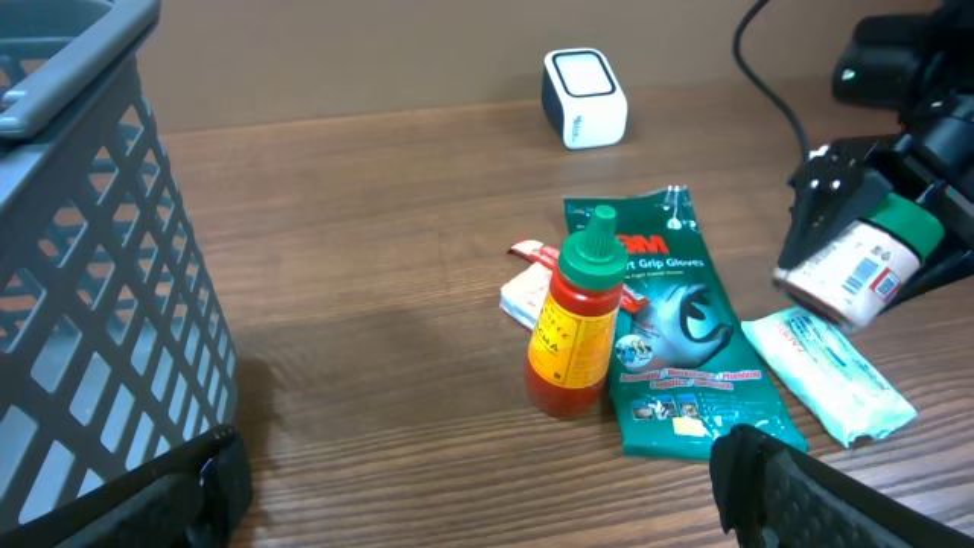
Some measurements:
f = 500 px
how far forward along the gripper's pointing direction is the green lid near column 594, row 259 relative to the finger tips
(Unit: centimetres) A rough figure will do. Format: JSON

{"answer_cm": 19}

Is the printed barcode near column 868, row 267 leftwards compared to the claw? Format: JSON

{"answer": false}

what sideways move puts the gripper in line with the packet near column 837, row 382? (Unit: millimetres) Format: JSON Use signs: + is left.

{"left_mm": -267}

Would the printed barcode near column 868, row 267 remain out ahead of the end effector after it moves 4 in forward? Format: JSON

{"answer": true}

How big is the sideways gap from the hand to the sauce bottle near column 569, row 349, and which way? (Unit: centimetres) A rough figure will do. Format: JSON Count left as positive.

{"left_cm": -5}

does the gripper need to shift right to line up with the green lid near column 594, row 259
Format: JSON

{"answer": true}

